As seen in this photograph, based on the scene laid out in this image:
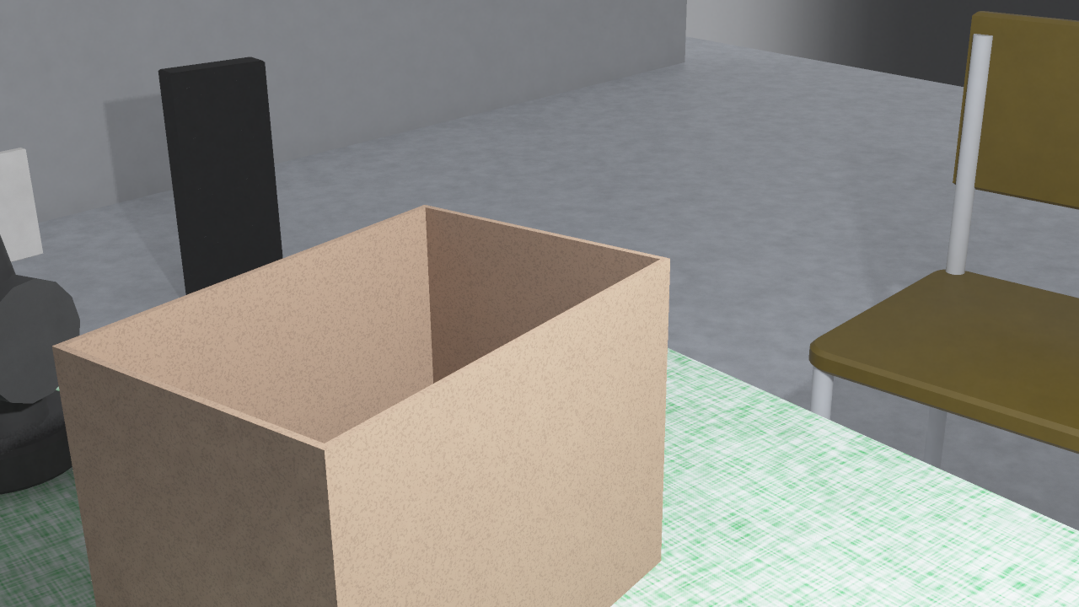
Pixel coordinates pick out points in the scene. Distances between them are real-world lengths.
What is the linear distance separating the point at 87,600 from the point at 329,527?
1.113 ft

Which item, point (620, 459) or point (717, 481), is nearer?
point (620, 459)

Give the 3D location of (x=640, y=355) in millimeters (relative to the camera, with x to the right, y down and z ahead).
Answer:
(62, 32, 768)

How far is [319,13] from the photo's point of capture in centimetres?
423.3

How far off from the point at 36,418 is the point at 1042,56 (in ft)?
4.573

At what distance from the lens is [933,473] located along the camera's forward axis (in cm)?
96.2

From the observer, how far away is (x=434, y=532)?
62.9 centimetres

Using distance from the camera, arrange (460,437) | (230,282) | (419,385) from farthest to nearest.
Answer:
(419,385), (230,282), (460,437)

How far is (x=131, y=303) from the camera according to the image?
10.082ft

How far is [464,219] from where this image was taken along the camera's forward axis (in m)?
0.858

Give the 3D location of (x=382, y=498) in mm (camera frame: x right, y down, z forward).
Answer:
(-74, 92, 589)

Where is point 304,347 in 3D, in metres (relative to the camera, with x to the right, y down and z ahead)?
(-0.152, 0.029, 0.807)

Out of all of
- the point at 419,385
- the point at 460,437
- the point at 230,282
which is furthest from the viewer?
the point at 419,385

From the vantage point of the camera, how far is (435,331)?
909 millimetres

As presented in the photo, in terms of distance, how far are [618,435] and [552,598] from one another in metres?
0.105

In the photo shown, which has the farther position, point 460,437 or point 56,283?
point 56,283

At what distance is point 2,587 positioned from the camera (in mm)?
834

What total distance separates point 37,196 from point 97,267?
0.502 metres

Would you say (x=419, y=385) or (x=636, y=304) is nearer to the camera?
(x=636, y=304)

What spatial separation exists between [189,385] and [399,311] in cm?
18.4

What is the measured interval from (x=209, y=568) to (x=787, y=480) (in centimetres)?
48.0

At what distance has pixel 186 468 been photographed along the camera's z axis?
0.617 m

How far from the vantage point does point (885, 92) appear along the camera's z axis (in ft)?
17.044
